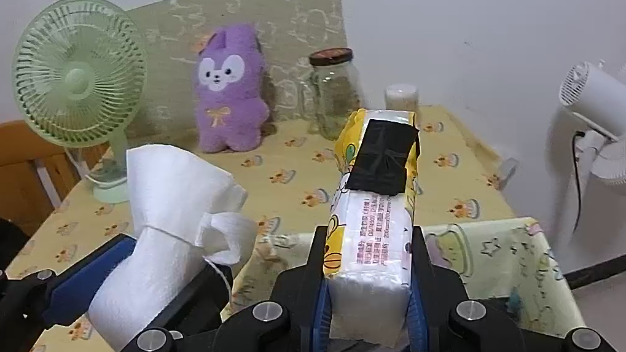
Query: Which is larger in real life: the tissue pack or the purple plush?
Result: the purple plush
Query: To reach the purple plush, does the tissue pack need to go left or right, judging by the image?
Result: left
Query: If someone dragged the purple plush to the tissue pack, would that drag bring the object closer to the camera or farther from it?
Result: closer
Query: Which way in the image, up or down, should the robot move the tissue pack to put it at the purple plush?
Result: up
